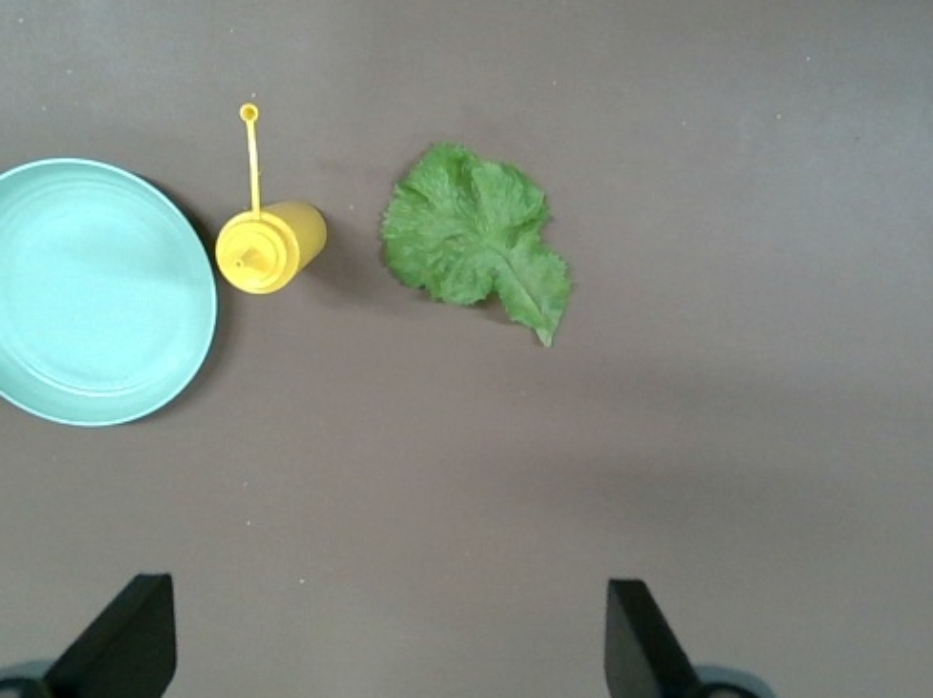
How far left/right must the TCP travel to sit in line with the leaf at (464,220)? -> 1.1 inches right.
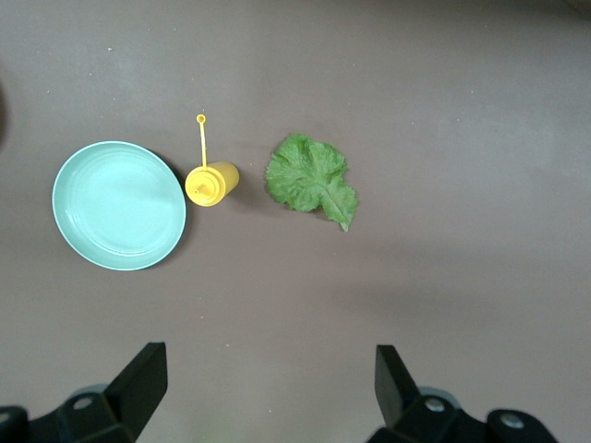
How far left/right must the TCP travel to sit in line with the leaf at (307,168)? -> 1.1 inches right.
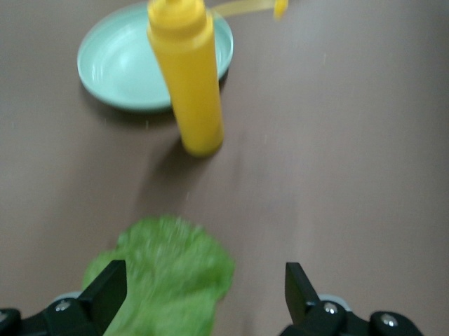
How far left/right must the TCP travel to sit in line with the yellow squeeze bottle? -> 0.8 inches left.
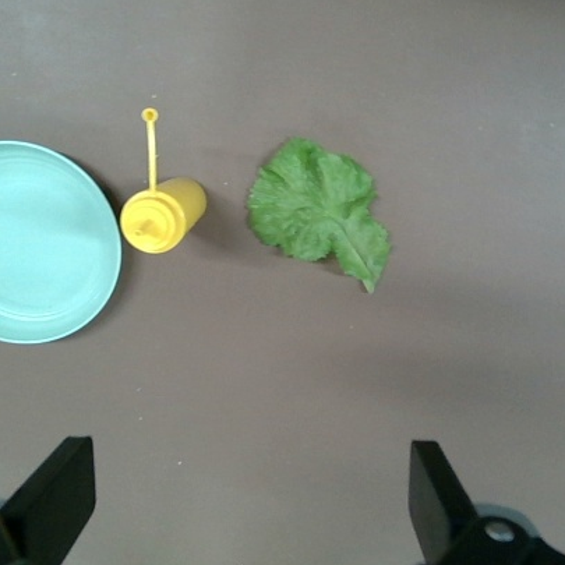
How far left/right must the TCP travel to sit in line with the leaf at (311,197)? -> 1.3 inches right.
